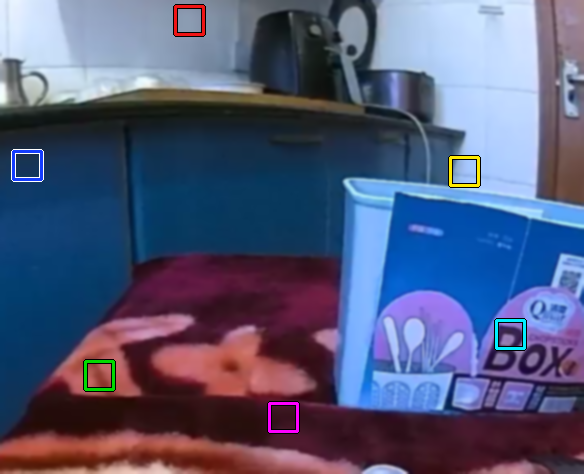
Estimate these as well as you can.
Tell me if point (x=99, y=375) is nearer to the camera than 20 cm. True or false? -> False
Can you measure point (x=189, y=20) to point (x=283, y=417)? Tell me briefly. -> Around 131.5 cm, point to point.
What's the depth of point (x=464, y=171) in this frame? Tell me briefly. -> I'd estimate 161.1 cm.
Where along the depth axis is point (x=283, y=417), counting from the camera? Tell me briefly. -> About 24.2 cm.
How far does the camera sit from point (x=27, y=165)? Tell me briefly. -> 51.6 cm, roughly.
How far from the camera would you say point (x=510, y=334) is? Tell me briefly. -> Depth: 23.6 cm.
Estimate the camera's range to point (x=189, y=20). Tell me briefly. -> It's about 131.9 cm away.
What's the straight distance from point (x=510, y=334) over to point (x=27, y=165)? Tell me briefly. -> 50.9 cm or so.
